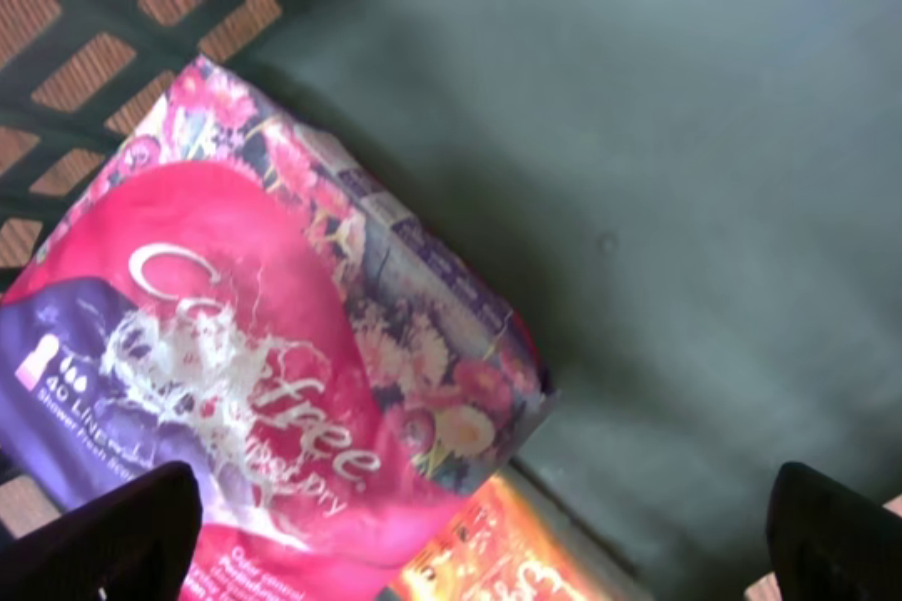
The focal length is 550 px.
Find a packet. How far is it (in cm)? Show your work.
Position in the image: (241, 328)
Edge pixels: (72, 209), (434, 534)
Size in pixels = sqrt((434 - 72)^2 + (534 - 209)^2) = 486 px
Physical size ≈ 12.4 cm
Distance from the camera = focal length * physical size / size in pixels = 550 * 12.4 / 486 = 14.0 cm
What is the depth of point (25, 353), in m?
0.137
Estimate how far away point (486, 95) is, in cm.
18.1
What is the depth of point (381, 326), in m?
0.133
